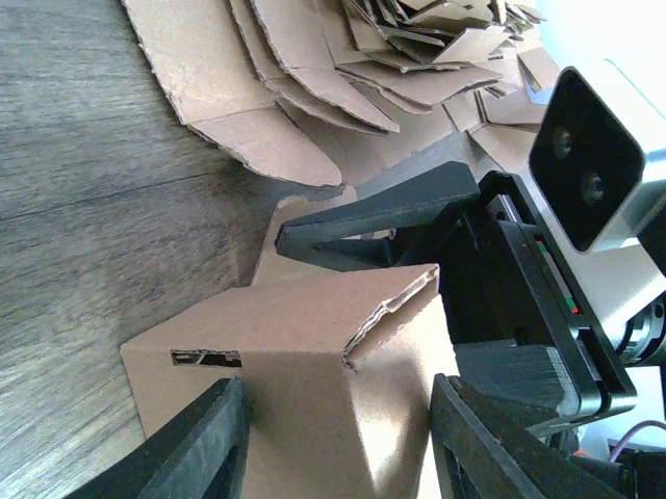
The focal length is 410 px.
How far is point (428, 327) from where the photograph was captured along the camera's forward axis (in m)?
0.101

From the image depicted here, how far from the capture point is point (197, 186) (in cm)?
16.1

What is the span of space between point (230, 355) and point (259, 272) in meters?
0.086

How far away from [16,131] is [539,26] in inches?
25.81

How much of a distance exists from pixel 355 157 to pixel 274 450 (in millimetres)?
165

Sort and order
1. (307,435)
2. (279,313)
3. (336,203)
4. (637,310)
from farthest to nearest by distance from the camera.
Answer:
(336,203)
(637,310)
(279,313)
(307,435)

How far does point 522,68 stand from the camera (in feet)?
1.780

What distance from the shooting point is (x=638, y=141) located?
91 millimetres

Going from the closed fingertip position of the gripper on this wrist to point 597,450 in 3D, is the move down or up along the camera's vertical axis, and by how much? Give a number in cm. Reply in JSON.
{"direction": "down", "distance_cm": 22.3}

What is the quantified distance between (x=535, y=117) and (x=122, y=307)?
1.413 feet

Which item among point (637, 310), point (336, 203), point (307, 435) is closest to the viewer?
point (307, 435)

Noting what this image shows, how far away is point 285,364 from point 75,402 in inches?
3.16

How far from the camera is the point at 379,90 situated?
22.4 centimetres

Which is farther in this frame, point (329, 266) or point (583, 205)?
point (329, 266)

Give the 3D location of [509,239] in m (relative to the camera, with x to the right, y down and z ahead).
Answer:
(0.062, -0.005, 0.146)

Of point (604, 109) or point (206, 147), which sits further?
point (206, 147)

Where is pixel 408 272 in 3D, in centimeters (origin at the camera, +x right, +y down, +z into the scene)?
(1.9, 0.5, 11.1)

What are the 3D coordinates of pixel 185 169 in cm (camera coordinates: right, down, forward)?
(-5.9, -3.2, 15.9)

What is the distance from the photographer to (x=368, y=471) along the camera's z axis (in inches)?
3.03

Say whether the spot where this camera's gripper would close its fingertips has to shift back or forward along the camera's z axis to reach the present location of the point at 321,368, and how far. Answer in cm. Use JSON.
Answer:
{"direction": "back", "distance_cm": 1.7}

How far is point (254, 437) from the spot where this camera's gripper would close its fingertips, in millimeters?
22

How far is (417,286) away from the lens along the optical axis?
0.341 feet

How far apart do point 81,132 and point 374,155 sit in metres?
0.148

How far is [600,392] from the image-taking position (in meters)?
0.125

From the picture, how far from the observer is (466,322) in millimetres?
169

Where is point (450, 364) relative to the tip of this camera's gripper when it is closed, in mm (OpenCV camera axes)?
(30, -5, 15)

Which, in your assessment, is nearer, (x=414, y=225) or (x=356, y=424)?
(x=356, y=424)
